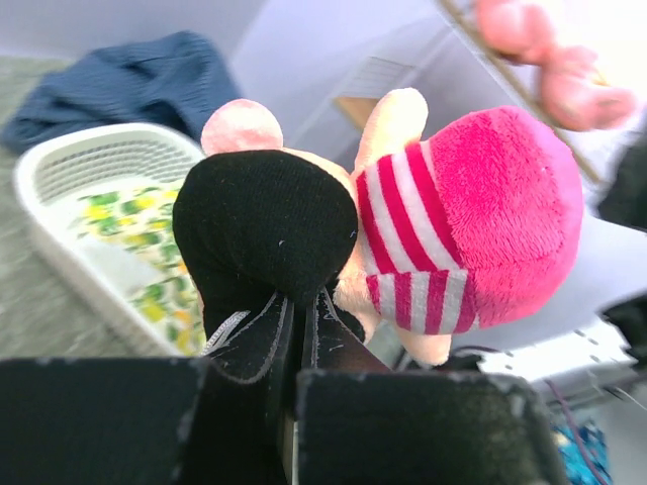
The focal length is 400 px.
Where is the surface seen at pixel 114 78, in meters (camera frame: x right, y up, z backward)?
(-0.308, 0.248, -0.582)

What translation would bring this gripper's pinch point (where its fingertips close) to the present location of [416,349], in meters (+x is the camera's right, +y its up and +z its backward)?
(0.042, -0.023, -0.004)

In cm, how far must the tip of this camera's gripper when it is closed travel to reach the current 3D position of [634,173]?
20.0

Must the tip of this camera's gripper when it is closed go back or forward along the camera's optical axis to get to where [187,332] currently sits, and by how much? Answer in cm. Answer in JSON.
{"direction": "forward", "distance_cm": 21.7}

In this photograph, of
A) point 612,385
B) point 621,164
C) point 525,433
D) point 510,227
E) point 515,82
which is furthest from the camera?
point 612,385

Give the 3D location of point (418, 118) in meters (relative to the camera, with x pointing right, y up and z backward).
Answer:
(0.038, 0.051, -0.158)

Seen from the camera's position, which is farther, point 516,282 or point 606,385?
point 606,385

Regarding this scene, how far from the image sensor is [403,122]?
154mm

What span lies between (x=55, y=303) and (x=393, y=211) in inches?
15.68

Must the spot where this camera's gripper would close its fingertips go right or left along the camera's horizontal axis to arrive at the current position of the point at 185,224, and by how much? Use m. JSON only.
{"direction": "left", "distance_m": 0.039}

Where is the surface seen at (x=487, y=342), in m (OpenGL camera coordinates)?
(0.357, -0.209, -0.848)

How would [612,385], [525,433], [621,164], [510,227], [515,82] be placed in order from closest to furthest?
[525,433], [510,227], [621,164], [515,82], [612,385]

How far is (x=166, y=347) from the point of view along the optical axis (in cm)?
35.2

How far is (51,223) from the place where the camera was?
0.346m

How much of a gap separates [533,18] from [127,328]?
1.730ft

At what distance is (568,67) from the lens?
1.348ft

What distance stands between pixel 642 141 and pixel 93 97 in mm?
567

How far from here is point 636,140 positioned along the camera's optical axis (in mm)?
205

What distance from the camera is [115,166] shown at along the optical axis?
1.613ft

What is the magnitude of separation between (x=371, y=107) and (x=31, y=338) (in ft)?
1.709

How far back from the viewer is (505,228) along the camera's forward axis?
0.118 meters

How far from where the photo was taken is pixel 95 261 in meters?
0.366

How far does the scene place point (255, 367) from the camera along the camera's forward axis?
72 mm

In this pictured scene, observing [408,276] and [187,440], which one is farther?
[408,276]

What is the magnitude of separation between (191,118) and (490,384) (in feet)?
2.048

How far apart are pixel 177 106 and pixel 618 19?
664 mm

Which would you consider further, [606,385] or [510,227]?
[606,385]
